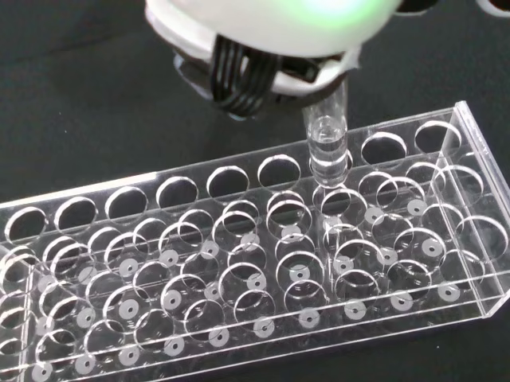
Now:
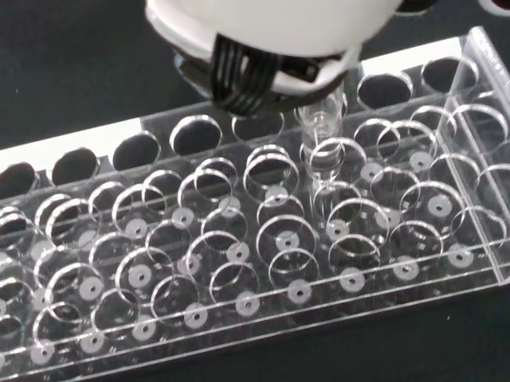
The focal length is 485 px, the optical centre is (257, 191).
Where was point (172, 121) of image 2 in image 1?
[208, 169]
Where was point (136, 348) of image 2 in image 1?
[166, 362]
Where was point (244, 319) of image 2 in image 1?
[261, 340]
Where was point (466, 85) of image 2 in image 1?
[453, 145]
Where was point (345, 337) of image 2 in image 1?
[348, 359]
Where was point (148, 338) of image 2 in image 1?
[177, 354]
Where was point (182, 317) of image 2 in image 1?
[207, 337]
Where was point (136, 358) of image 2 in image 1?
[164, 373]
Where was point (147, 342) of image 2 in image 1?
[177, 357]
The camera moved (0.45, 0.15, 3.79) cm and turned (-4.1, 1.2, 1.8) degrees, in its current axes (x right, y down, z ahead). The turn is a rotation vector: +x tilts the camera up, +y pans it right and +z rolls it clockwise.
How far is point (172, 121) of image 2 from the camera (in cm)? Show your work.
In image 1: (208, 169)
Lens distortion: small
With the camera's turn undone = (208, 169) rotated by (4.1, -1.2, -1.8) degrees = (196, 136)
Shift in x = 196 - 172 = 24 px
Pixels from centre = 196 - 257 = -61 px
Depth = (focal length × move right - pixels from centre × move ahead) / shift = (485 × 0.45 - (-61) × 3.79) / 24 = (218.25 - (-231.19)) / 24 = 449.44 / 24 = 18.7 cm
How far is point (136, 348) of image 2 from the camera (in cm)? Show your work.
In image 1: (166, 362)
Lens distortion: small
With the camera's turn undone = (166, 362) rotated by (4.1, -1.2, -1.8) degrees = (162, 327)
Shift in x = 162 - 136 = 26 px
Pixels from centre = 162 - 257 = -95 px
Depth = (focal length × move right - pixels from centre × move ahead) / shift = (485 × 0.45 - (-95) × 3.79) / 26 = (218.25 - (-360.05)) / 26 = 578.3 / 26 = 22.2 cm
